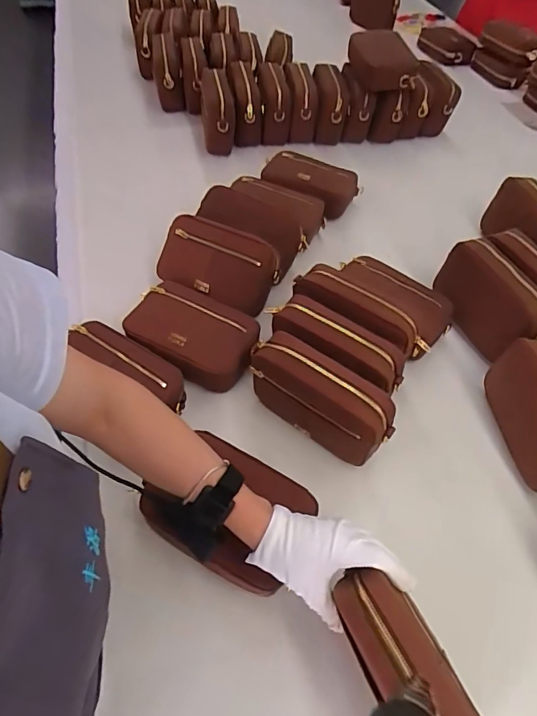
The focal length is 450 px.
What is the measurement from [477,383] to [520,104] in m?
1.025

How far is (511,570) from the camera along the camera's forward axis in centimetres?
52.9

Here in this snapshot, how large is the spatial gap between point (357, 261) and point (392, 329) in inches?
8.49

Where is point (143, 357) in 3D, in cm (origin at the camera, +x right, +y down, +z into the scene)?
(-17.5, -0.1, 63.2)

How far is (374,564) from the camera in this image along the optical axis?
1.397ft

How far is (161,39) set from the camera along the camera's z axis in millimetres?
1068

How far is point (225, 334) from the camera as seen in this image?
2.214ft

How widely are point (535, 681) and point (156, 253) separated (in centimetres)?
112.4

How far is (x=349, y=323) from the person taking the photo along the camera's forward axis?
61.1cm

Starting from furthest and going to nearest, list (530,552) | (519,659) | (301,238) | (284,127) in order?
1. (284,127)
2. (301,238)
3. (530,552)
4. (519,659)

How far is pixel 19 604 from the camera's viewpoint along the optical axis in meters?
0.225

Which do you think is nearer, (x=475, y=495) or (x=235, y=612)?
(x=235, y=612)

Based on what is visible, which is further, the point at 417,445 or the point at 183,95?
the point at 183,95

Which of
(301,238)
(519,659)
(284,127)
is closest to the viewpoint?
(519,659)

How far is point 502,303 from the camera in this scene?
69.9 centimetres

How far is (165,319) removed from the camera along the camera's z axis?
0.682 metres

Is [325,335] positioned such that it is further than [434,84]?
No

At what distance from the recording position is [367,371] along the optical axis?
0.576 m

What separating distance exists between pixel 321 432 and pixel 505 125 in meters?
1.095

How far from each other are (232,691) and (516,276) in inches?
25.84

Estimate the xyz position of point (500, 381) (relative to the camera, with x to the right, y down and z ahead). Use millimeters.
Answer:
(343, 35, 668)

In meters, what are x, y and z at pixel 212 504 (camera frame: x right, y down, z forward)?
(-0.055, 0.144, 0.442)

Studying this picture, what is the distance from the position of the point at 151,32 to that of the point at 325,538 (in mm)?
1211
